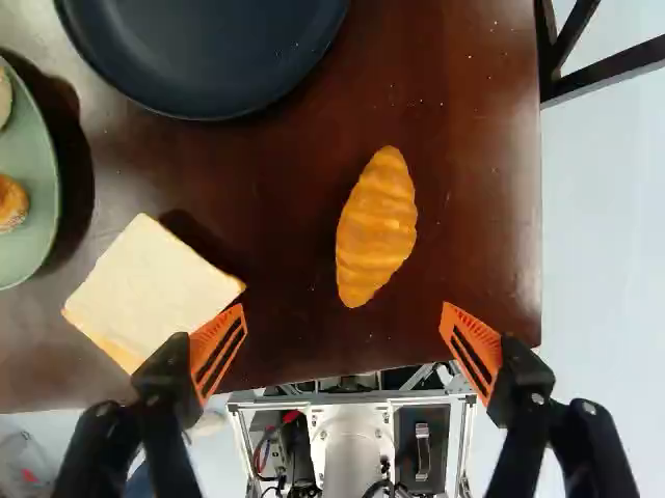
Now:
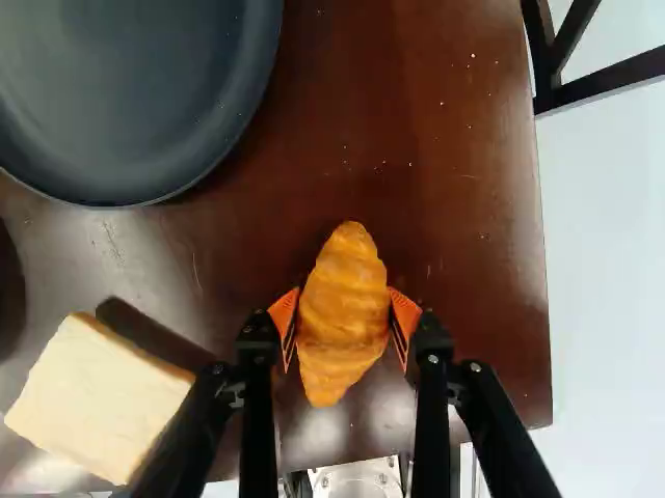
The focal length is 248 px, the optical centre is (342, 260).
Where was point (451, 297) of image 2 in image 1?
[465, 220]
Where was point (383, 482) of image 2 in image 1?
[379, 437]
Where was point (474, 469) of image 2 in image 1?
[462, 433]
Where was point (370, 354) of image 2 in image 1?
[401, 251]
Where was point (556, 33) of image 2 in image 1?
[558, 33]
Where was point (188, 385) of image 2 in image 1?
[238, 287]
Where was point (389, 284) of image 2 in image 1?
[415, 203]
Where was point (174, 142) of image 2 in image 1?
[253, 69]
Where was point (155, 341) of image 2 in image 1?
[209, 249]
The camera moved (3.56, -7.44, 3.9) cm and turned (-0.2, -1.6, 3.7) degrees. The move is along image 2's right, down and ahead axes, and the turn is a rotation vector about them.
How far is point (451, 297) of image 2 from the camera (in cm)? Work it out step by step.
Same point in image 1: (465, 220)
Lens distortion: small
Without the rotation = (465, 220) rotated by (0.2, 1.6, -3.7) degrees = (471, 210)
Disparity in y = 210 - 297 = -87 px
Pixels from centre = 210 - 260 = -50 px
Depth = (focal length × move down - pixels from centre × move ahead) / disparity = (248 × (-7.44) - (-50) × 3.9) / (-87) = (-1845.12 - (-195)) / (-87) = -1650.12 / (-87) = 19.0 cm
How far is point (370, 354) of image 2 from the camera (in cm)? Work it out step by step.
Same point in image 1: (401, 251)
Lens distortion: small
Without the rotation = (401, 251) rotated by (0.2, 1.6, -3.7) degrees = (408, 246)
Disparity in y = 246 - 354 = -108 px
Pixels from centre = 246 - 260 = -14 px
Depth = (focal length × move down - pixels from centre × move ahead) / disparity = (248 × (-7.44) - (-14) × 3.9) / (-108) = (-1845.12 - (-54.6)) / (-108) = -1790.52 / (-108) = 16.6 cm
